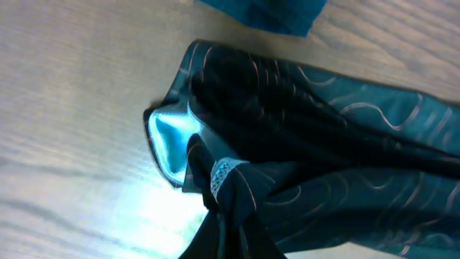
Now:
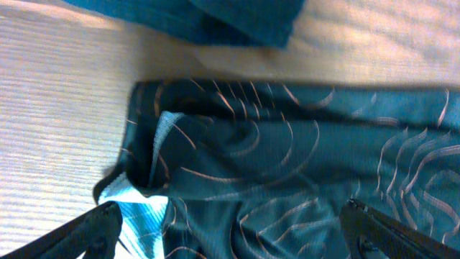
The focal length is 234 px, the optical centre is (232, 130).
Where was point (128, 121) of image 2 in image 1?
[179, 70]
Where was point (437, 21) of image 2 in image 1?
[419, 42]
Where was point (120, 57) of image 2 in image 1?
[184, 23]
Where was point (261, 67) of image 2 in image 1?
[284, 50]
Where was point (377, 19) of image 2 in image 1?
[375, 32]
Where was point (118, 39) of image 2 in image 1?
[186, 10]
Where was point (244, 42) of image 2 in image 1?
[275, 29]
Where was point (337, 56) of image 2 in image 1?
[341, 53]
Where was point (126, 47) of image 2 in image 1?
[191, 17]
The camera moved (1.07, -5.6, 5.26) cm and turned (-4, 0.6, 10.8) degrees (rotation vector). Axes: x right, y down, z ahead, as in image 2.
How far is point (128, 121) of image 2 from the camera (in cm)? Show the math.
Same point in image 1: (179, 70)
Lens distortion: small
Without the rotation = (179, 70) rotated by (4, -0.6, -10.8) degrees = (163, 64)
Disparity in y = 64 - 121 = -57 px
Pixels from centre = 64 - 130 = -66 px
Depth = (focal length * move down - pixels from centre * move ahead) / disparity = (234 * (-5.6) - (-66) * 5.26) / (-57) = (-1310.4 - (-347.16)) / (-57) = -963.24 / (-57) = 16.9 cm
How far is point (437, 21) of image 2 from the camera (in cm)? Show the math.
Same point in image 1: (419, 42)
Lens distortion: small
Without the rotation = (419, 42) rotated by (4, -0.6, -10.8) degrees = (400, -11)
Disparity in x = 400 - 437 = -37 px
Pixels from centre = 400 - 232 = 168 px
Depth = (focal length * move right - pixels from centre * move ahead) / disparity = (234 * 1.07 - 168 * 5.26) / (-37) = (250.38 - 883.68) / (-37) = -633.3 / (-37) = 17.1 cm
